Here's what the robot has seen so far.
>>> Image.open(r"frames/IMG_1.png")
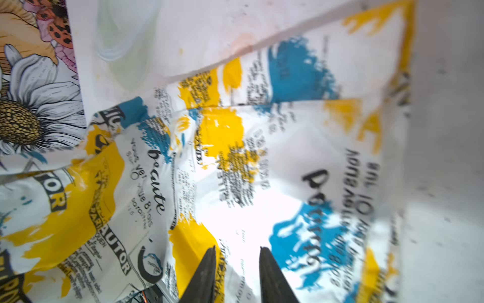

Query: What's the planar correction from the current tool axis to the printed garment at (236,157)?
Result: The offset is 0.0 in right and 0.9 in up.
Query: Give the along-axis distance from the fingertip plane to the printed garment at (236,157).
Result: About 2.8 in.
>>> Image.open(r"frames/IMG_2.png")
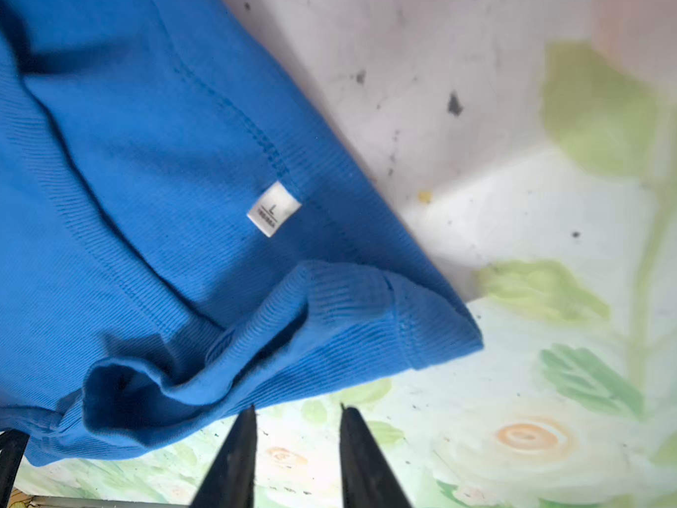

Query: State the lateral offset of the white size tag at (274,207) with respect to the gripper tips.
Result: Estimate: 0.3 in left.
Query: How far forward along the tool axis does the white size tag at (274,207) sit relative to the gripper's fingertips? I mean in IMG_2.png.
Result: 1.8 in forward.
